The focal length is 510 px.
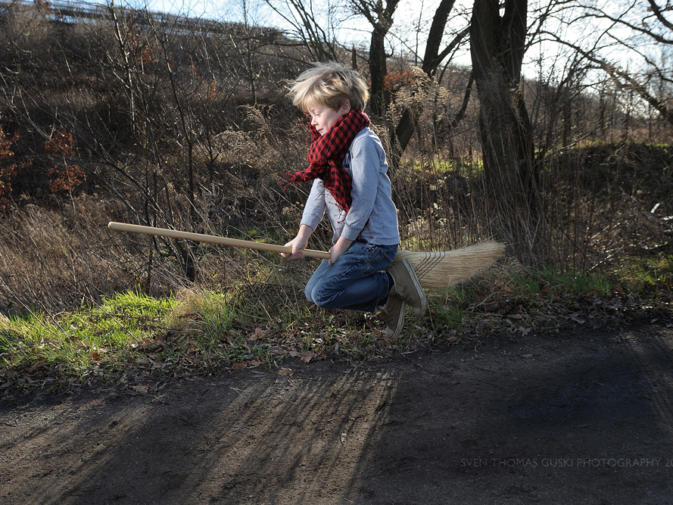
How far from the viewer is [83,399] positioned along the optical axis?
357cm

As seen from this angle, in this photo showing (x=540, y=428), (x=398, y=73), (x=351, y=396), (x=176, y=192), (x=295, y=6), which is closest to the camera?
(x=540, y=428)

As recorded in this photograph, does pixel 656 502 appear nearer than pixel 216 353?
Yes

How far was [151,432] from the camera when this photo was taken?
10.1 feet

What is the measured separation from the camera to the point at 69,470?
2.75 metres

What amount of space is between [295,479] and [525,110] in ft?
14.9

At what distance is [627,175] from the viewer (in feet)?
23.3

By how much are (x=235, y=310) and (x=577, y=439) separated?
120 inches

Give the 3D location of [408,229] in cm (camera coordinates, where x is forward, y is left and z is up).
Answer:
(545, -77, 25)

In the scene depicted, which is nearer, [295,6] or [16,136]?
[295,6]

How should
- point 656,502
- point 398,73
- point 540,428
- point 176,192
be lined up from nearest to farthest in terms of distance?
point 656,502 < point 540,428 < point 176,192 < point 398,73

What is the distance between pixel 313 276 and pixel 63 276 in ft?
14.2

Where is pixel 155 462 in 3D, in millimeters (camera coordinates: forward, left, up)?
(2755, 974, -1133)

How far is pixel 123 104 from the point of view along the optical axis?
7117 millimetres

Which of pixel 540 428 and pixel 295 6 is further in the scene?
pixel 295 6

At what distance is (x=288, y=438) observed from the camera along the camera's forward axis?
2921 millimetres

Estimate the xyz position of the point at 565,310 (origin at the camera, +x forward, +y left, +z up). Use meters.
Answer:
(4.49, -2.01, -0.51)

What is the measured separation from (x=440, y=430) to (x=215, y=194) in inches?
167

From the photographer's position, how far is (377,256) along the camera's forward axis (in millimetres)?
3364

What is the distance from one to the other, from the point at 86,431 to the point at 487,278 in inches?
140

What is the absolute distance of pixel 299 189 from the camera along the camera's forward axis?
5729 mm

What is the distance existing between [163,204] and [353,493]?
208 inches

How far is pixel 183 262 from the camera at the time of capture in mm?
6221
